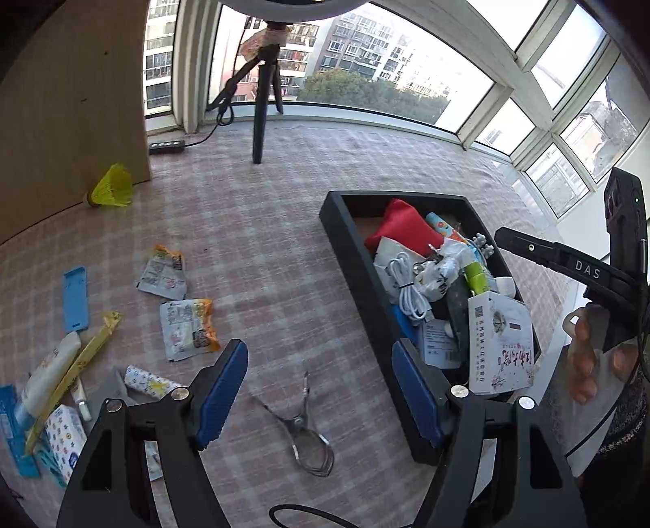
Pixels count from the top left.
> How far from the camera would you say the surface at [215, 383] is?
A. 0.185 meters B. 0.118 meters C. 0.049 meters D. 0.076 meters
D
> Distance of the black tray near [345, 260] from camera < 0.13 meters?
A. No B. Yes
A
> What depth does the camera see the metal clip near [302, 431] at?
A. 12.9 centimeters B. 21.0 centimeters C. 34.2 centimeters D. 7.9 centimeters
B
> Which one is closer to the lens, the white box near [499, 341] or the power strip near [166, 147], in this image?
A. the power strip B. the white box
B
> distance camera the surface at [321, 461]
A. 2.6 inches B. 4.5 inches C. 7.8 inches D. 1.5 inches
C
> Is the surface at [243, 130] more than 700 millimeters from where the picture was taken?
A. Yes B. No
B
